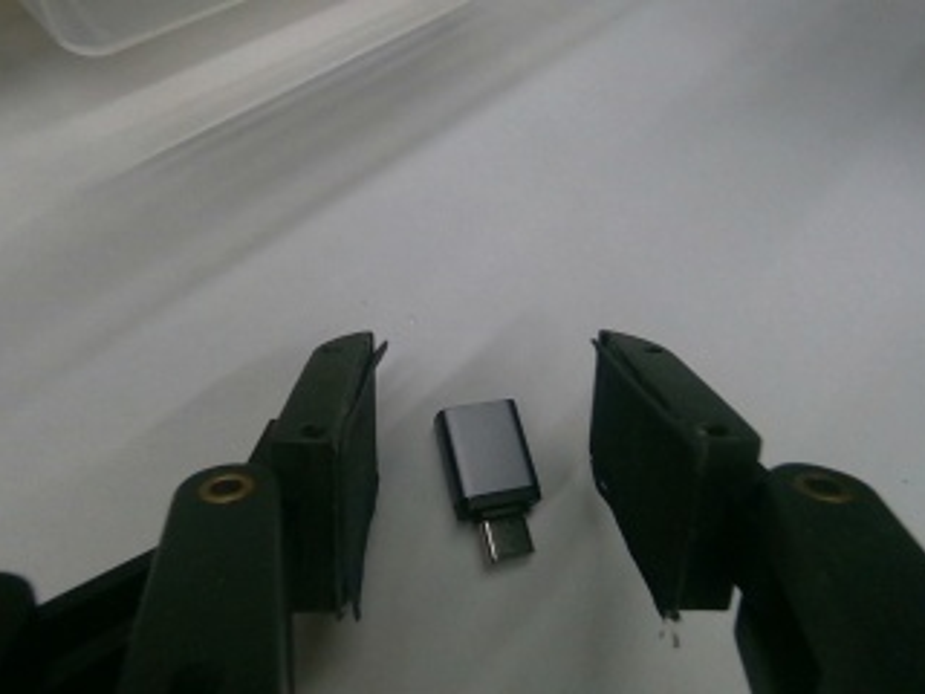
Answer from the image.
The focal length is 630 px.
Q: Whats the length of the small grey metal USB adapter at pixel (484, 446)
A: 0.026 m
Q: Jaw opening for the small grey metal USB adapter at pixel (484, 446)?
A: 0.015 m
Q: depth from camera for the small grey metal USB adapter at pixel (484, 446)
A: 0.108 m
